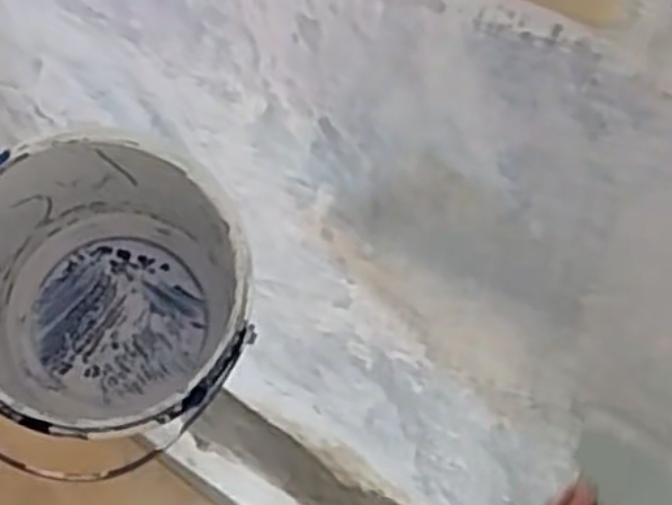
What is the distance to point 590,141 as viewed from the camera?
1.432ft

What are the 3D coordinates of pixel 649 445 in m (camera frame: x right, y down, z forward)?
(0.197, 0.121, 0.569)

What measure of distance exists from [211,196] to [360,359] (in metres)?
0.336

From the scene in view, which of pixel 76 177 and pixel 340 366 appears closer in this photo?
pixel 76 177

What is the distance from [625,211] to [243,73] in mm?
260

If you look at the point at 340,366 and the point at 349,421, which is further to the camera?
the point at 349,421

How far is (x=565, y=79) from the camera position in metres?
0.420

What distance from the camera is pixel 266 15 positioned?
530 millimetres

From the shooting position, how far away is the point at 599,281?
505 mm

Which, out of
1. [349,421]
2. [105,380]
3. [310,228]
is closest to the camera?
[105,380]

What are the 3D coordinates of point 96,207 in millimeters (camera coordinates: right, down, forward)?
(-159, -30, 602)

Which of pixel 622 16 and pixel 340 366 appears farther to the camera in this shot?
pixel 340 366

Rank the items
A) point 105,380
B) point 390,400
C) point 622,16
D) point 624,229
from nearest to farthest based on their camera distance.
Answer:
1. point 622,16
2. point 624,229
3. point 105,380
4. point 390,400

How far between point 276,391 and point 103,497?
0.740 meters

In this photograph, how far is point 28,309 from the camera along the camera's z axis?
608 millimetres

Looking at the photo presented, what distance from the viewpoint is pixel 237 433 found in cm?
121.2

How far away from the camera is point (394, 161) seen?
0.551 metres

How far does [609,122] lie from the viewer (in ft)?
1.379

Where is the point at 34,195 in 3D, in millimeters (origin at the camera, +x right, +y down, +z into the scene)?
(-174, -33, 524)

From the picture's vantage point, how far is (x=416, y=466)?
0.870 metres

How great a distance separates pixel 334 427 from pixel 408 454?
0.339 ft

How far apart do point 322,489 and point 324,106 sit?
0.686m

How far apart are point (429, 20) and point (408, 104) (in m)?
0.065
